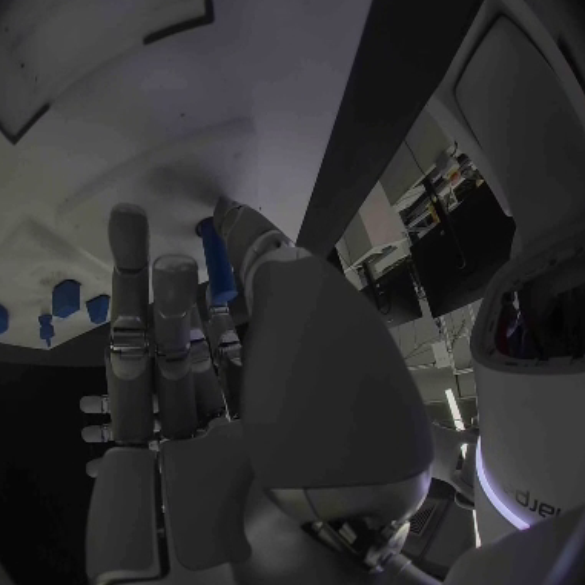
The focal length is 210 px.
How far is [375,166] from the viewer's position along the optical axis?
167mm

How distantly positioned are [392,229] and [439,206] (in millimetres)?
715

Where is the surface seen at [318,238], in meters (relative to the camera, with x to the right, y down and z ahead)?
(0.034, -0.055, 0.264)

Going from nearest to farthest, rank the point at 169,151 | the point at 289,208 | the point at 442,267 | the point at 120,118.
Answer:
the point at 120,118
the point at 169,151
the point at 289,208
the point at 442,267

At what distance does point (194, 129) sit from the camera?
7.3 cm

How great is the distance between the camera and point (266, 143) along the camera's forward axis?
0.10 meters

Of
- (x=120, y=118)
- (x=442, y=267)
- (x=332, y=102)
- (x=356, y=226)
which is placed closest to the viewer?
(x=120, y=118)

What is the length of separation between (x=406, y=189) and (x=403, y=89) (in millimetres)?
954

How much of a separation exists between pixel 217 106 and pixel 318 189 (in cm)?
10.8

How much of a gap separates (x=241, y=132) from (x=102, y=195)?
7.1 cm

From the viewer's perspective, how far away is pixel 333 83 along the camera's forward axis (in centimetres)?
8.2

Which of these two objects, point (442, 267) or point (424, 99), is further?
point (442, 267)

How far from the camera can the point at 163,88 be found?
5.2 cm

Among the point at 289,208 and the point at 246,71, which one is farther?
the point at 289,208

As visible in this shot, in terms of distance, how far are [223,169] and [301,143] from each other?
4.8 centimetres

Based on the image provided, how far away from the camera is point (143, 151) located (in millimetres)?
65

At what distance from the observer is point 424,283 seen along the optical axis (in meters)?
1.03

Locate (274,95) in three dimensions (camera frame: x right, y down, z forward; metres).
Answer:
(-0.006, -0.071, 0.077)

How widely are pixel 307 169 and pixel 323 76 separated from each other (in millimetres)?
60

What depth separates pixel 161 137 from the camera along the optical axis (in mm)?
67

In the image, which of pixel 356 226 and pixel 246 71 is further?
pixel 356 226

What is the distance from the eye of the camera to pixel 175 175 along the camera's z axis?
3.26 inches

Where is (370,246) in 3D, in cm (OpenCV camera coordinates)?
(55.7, -25.9, 140.7)
